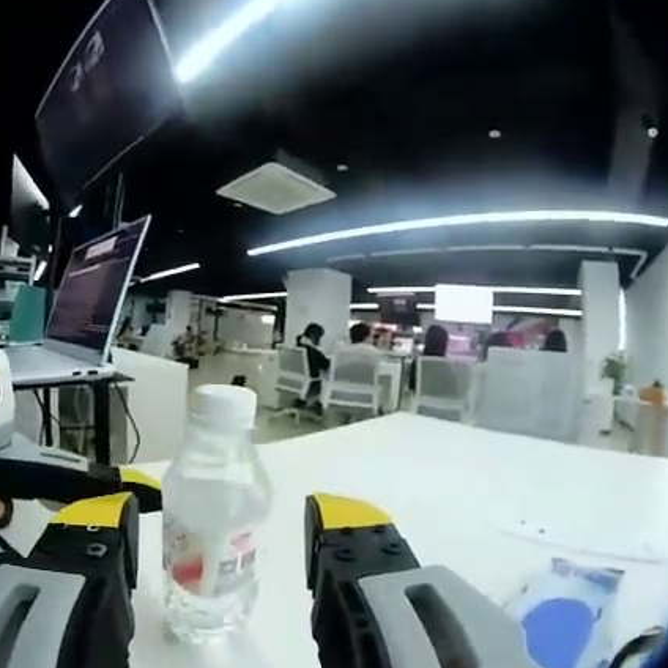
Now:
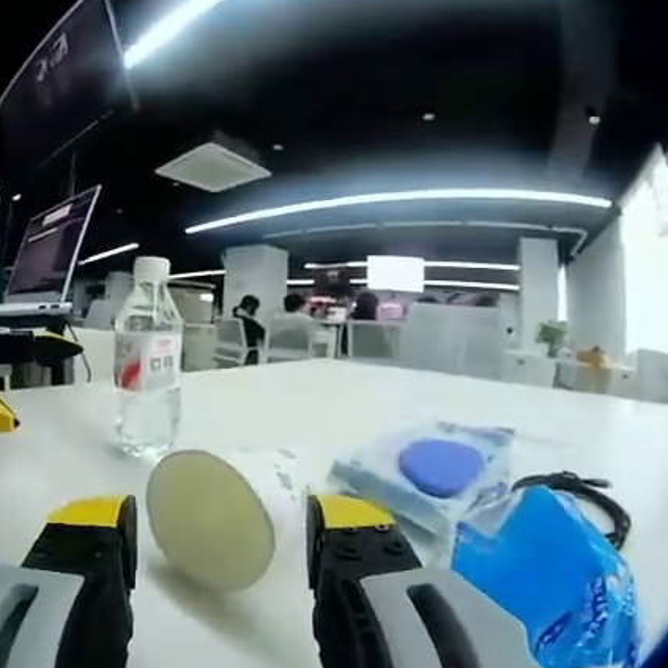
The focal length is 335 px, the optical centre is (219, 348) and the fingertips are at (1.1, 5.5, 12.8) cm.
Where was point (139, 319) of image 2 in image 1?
[206, 484]
